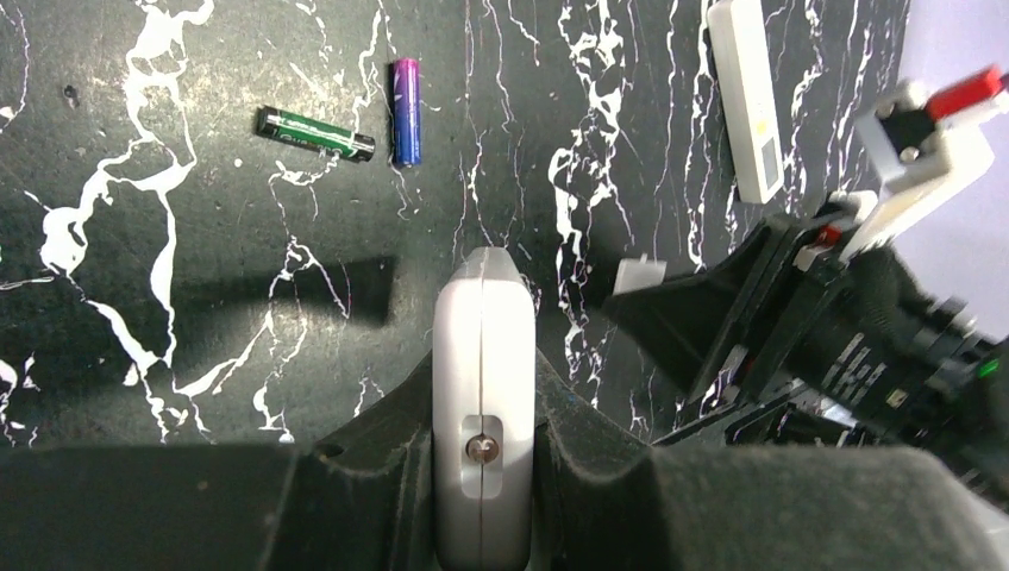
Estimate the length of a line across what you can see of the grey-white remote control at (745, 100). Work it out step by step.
True size ≈ 3.8 cm
Opposite edges: (723, 104), (773, 97)
Apparent size = √((773 − 723)² + (104 − 97)²) = 50 px
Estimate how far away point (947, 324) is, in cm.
20.6
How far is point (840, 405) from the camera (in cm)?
22.6
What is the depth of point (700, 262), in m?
0.388
